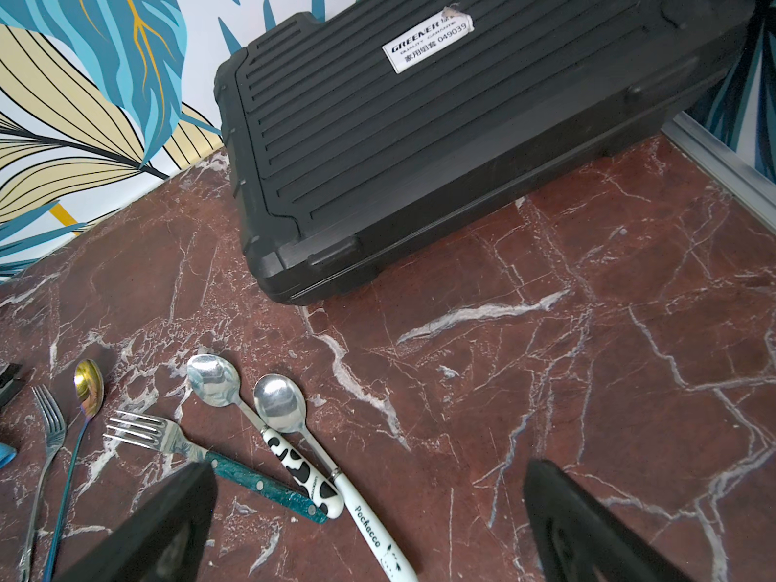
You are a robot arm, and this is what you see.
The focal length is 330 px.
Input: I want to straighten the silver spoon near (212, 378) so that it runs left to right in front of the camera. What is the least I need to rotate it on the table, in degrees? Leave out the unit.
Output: 29
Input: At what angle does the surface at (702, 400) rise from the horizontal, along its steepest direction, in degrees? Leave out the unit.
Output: 0
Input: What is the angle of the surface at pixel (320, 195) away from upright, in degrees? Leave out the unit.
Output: 88
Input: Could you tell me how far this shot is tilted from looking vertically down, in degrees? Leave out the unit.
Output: 26
